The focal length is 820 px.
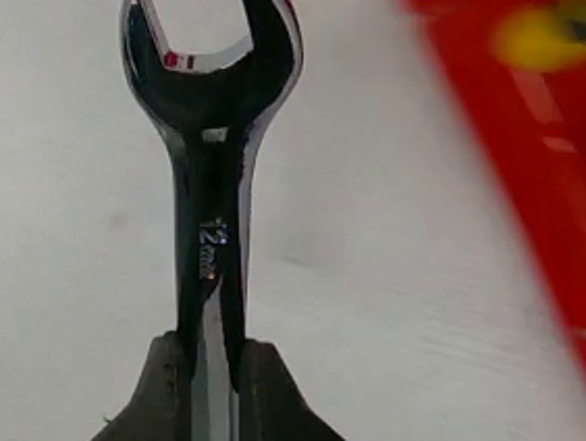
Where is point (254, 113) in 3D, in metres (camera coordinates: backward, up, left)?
(-0.124, 0.016, 0.006)

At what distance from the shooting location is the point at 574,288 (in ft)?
0.796

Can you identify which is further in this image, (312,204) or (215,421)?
(312,204)

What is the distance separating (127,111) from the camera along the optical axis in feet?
0.871

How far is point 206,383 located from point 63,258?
0.165 meters

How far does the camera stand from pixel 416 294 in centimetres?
27.6

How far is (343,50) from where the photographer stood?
25.7cm

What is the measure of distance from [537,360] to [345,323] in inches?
2.55

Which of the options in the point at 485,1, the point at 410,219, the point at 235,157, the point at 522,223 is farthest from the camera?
the point at 410,219

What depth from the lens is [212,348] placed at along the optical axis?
132mm

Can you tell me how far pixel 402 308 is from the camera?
0.912 feet

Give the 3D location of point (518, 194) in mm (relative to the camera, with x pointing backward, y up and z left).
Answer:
(-243, 7, -65)

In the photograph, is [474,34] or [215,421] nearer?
[215,421]

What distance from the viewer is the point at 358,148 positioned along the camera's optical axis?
264mm

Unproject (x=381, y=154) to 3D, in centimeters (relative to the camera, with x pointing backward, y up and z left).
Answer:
(-26.5, 2.1, -2.8)

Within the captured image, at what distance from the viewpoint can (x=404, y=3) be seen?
25.2cm

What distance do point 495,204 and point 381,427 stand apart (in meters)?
0.088

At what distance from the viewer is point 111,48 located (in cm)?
26.0

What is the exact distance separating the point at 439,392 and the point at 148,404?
194mm

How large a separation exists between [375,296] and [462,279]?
0.029m

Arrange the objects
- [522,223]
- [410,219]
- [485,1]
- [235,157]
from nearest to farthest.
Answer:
1. [235,157]
2. [485,1]
3. [522,223]
4. [410,219]

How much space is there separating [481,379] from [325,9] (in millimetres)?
134
